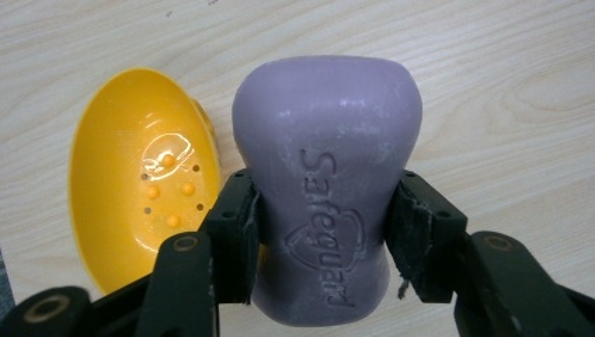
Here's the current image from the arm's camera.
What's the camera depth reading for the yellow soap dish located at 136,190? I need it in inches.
The depth is 7.3 inches.

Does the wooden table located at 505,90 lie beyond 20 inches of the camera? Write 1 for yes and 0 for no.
0

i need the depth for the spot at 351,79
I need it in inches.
It's about 2.8 inches away.

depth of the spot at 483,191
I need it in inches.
Maybe 8.4 inches.

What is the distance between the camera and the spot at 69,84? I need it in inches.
8.4 inches, roughly.

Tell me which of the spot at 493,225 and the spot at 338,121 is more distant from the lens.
The spot at 493,225 is deeper.

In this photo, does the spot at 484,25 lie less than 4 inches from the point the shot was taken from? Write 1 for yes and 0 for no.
0

